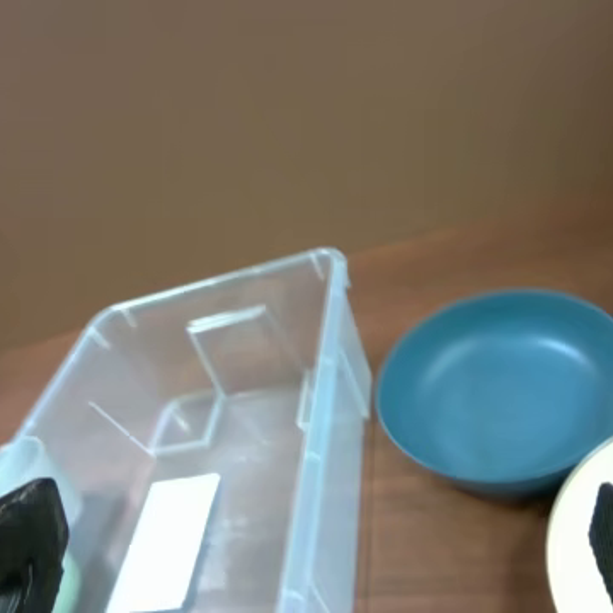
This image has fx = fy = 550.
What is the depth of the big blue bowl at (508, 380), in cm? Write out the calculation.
Real size: about 19.3 cm
Edge pixels: (420, 464), (597, 307)
Size in the image = sqrt((597 - 420)^2 + (464 - 307)^2) = 237 px
Depth = focal length * real size / size in the image = 550 * 19.3 / 237 = 44.8 cm
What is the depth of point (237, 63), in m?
0.623
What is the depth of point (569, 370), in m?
0.465
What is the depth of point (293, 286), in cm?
52.7
